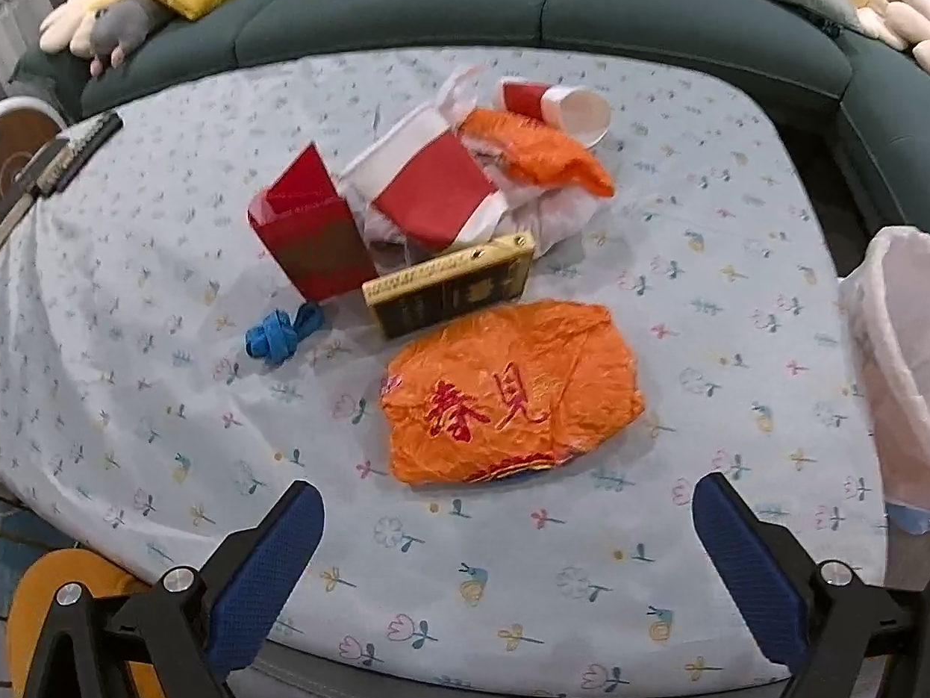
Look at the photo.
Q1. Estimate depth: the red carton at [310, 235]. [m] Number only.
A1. 0.232

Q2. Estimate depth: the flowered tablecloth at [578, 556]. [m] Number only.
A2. 0.211

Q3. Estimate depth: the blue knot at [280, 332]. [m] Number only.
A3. 0.249

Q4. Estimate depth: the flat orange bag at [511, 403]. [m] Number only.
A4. 0.230

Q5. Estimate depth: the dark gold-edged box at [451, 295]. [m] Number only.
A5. 0.251

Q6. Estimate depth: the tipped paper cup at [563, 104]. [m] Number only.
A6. 0.308

